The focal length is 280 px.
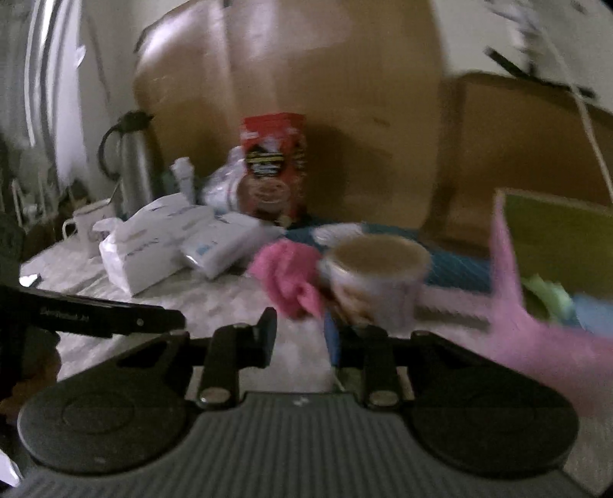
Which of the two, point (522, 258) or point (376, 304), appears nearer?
point (376, 304)

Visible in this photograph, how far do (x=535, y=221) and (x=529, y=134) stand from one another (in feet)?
0.43

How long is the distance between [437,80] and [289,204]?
1.022 feet

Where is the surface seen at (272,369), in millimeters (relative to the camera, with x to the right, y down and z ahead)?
(-19, 87, 187)

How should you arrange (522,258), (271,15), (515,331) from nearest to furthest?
(515,331), (522,258), (271,15)

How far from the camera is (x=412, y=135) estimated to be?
1.336 ft

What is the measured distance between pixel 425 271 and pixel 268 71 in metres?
0.47

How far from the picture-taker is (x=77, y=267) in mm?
364

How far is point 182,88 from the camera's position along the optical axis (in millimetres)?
566

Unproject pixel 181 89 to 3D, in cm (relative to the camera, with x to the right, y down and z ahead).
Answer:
(-28.5, -37.4, 56.8)

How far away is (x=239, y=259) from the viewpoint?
34.3cm

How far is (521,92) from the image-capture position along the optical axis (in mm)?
278

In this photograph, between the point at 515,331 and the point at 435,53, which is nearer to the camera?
the point at 515,331

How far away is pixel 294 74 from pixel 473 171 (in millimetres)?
345

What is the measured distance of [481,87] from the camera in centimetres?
31.2

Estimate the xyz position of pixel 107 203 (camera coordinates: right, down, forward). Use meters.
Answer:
(-0.339, -0.074, 0.417)

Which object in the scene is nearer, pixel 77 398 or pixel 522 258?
pixel 77 398

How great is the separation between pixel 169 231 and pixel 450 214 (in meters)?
0.41

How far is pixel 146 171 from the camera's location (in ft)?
1.89

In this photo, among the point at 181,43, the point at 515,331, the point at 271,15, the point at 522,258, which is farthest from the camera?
the point at 181,43

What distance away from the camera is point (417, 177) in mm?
431

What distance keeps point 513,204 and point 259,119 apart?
0.39 metres

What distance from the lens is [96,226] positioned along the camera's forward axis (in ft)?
1.05
